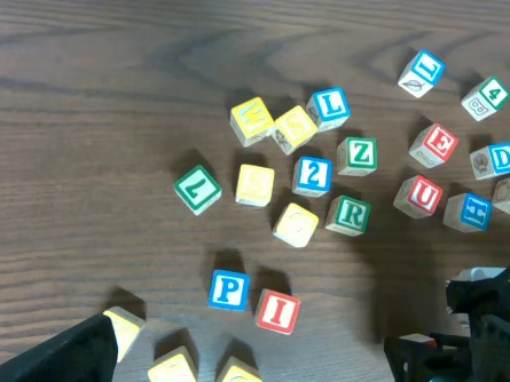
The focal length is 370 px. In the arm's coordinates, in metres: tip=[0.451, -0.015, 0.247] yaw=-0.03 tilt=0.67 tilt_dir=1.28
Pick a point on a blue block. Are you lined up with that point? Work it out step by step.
Blue block: at (230, 281)
Going straight down, the gripper lands at: (233, 296)
Gap right in the image ≈ -0.003 m
Gap up in the image ≈ 0.012 m
Image right, in the arm's axes = (cos(yaw), sin(yaw)) = (cos(-0.03), sin(-0.03)) = (1.000, -0.030)
Image up, in the arm's axes = (-sin(yaw), cos(yaw)) = (0.030, 1.000)
Move = gap right × image right + gap up × image up = -0.003 × (1.000, -0.030) + 0.012 × (0.030, 1.000) = (-0.003, 0.012) m
Target = tip + move = (0.451, -0.015) + (-0.003, 0.012) = (0.448, -0.003) m
Distance to move = √((-0.003)² + 0.012²) = 0.012 m
Lined up (within 0.02 m)? 0.012 < 0.02, so yes
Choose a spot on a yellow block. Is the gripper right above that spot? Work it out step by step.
Yellow block: at (171, 375)
Going straight down, the gripper lands at: (233, 296)
Gap right in the image ≈ -0.046 m
Gap up in the image ≈ -0.061 m
Image right, in the arm's axes = (cos(yaw), sin(yaw)) = (cos(-0.03), sin(-0.03)) = (1.000, -0.030)
Image up, in the arm's axes = (-sin(yaw), cos(yaw)) = (0.030, 1.000)
Move = gap right × image right + gap up × image up = -0.046 × (1.000, -0.030) + (-0.061) × (0.030, 1.000) = (-0.048, -0.060) m
Target = tip + move = (0.451, -0.015) + (-0.048, -0.060) = (0.403, -0.075) m
Distance to move = √((-0.048)² + (-0.060)²) = 0.077 m
Lined up (within 0.02 m)? 0.077 ≥ 0.02, so no
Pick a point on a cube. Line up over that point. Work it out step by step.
Cube: at (197, 188)
Going straight down, the gripper lands at: (233, 296)
Gap right in the image ≈ -0.035 m
Gap up in the image ≈ 0.090 m
Image right, in the arm's axes = (cos(yaw), sin(yaw)) = (cos(-0.03), sin(-0.03)) = (1.000, -0.030)
Image up, in the arm's axes = (-sin(yaw), cos(yaw)) = (0.030, 1.000)
Move = gap right × image right + gap up × image up = -0.035 × (1.000, -0.030) + 0.090 × (0.030, 1.000) = (-0.032, 0.091) m
Target = tip + move = (0.451, -0.015) + (-0.032, 0.091) = (0.419, 0.076) m
Distance to move = √((-0.032)² + 0.091²) = 0.096 m
Lined up already (within 0.02 m)? 0.096 ≥ 0.02, so no
